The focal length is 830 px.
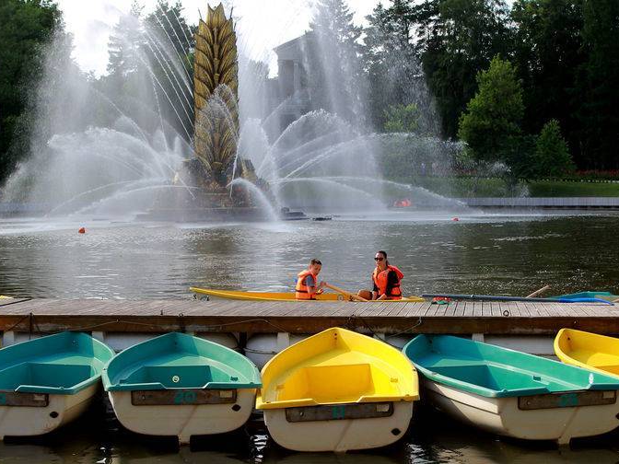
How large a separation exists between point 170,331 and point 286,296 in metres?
4.29

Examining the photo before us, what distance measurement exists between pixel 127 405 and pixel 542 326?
712cm

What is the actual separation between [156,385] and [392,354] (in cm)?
379

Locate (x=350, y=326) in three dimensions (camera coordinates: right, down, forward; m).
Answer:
(0.71, 1.64, 14.45)

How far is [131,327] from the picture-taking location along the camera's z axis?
14.7 m

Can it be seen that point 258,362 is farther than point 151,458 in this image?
Yes

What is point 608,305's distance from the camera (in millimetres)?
15770

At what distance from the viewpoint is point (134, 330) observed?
14.7m

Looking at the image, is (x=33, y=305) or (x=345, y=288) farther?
(x=345, y=288)

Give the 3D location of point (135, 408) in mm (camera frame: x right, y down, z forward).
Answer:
(-2383, 2421, 11356)

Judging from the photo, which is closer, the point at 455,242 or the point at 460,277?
the point at 460,277

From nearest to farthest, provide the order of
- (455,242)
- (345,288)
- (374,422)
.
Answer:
(374,422) → (345,288) → (455,242)

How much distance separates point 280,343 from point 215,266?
15.6 m

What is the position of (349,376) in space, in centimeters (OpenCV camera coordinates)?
(61, 220, 1266)

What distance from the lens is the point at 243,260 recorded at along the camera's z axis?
104 ft

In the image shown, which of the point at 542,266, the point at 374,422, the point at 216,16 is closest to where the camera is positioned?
the point at 374,422

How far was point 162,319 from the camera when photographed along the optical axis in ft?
48.0

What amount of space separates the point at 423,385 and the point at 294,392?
206 centimetres

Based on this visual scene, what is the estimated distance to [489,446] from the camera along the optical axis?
11.5m

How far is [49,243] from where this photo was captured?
131ft

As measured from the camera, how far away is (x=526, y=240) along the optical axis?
1587 inches

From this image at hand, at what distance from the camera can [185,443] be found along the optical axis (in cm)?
1156

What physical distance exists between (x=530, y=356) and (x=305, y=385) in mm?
3470
